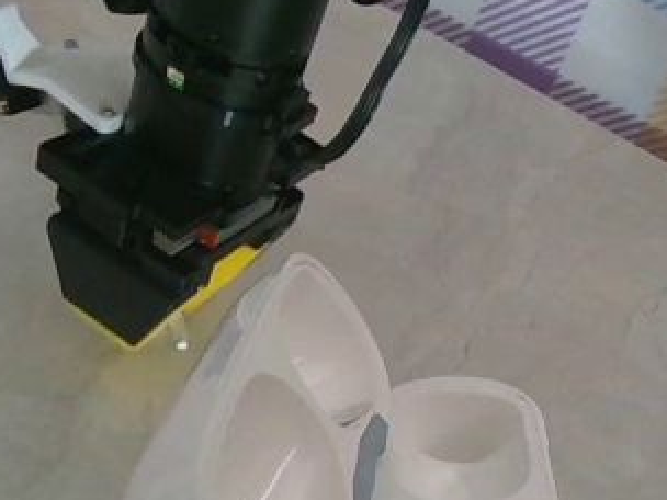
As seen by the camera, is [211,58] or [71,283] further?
[71,283]

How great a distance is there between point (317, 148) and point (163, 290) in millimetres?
91

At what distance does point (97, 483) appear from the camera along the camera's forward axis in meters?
0.34

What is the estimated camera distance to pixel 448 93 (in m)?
0.65

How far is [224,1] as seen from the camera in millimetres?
284

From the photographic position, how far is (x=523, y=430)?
0.09 m

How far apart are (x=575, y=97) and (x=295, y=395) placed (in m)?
0.72

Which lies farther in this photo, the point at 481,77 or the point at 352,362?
the point at 481,77

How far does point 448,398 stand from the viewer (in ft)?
0.32

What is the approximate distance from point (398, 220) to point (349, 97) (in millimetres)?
134

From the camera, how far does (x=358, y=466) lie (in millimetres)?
87

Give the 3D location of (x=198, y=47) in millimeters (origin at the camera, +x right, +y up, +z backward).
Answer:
(-43, 66, -296)

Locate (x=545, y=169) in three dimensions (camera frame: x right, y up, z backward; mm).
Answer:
(149, 56, -598)

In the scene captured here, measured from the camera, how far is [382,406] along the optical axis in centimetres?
10.0

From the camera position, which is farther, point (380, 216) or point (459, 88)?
point (459, 88)

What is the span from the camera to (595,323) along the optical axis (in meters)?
0.48

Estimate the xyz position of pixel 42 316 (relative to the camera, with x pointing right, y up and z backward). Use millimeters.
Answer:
(-126, -30, -398)

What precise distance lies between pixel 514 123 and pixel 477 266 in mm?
184

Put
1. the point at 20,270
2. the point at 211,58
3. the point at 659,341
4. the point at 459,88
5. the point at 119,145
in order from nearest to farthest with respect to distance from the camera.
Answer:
the point at 211,58, the point at 119,145, the point at 20,270, the point at 659,341, the point at 459,88

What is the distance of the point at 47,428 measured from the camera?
1.159 ft

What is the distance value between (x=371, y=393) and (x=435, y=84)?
0.57m

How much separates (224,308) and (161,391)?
0.206 ft

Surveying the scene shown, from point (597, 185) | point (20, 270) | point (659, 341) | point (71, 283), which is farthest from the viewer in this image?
point (597, 185)
